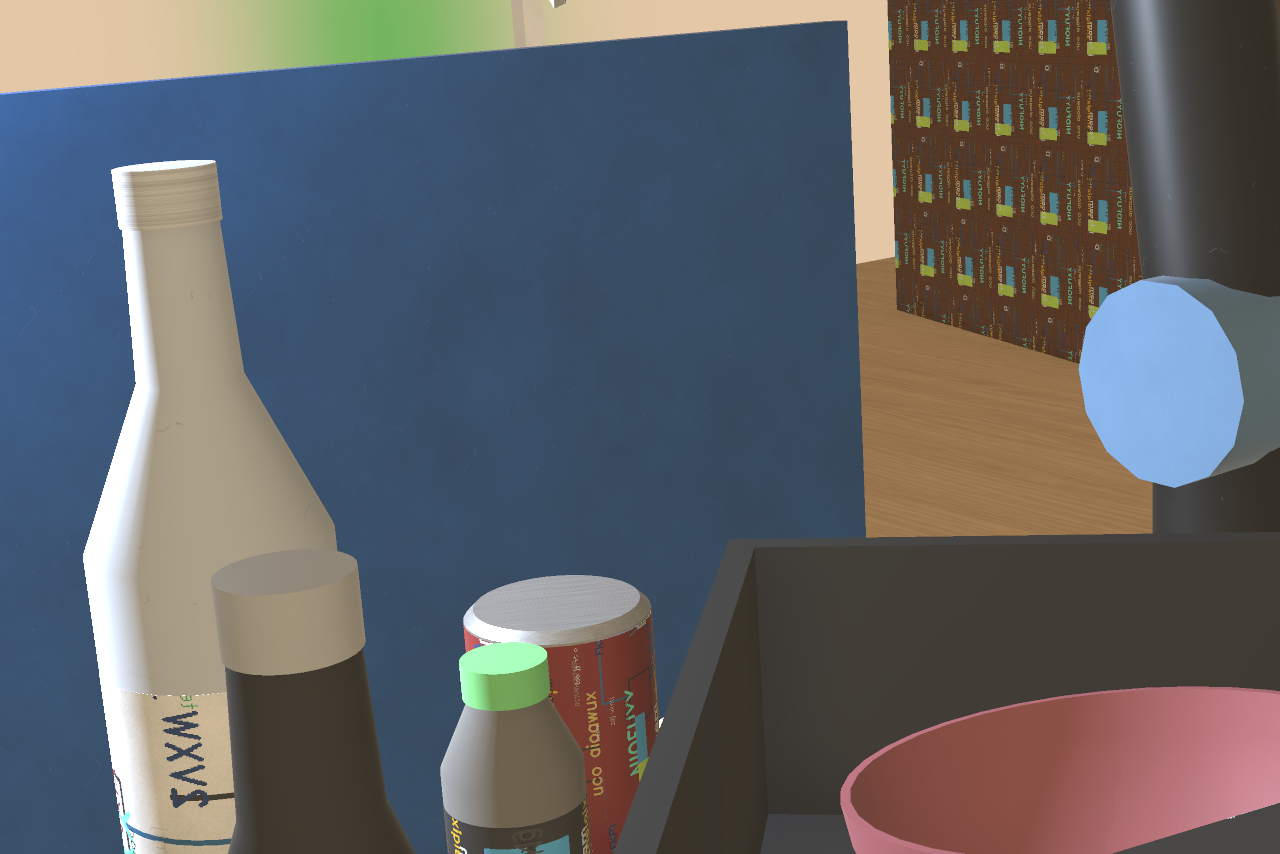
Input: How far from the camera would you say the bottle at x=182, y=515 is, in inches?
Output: 20.9 inches
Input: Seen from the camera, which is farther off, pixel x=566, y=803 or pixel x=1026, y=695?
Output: Pixel x=1026, y=695
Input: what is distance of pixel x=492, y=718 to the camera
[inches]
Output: 24.1 inches
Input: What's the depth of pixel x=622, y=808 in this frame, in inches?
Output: 27.9 inches
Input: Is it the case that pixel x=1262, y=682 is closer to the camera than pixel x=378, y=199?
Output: Yes
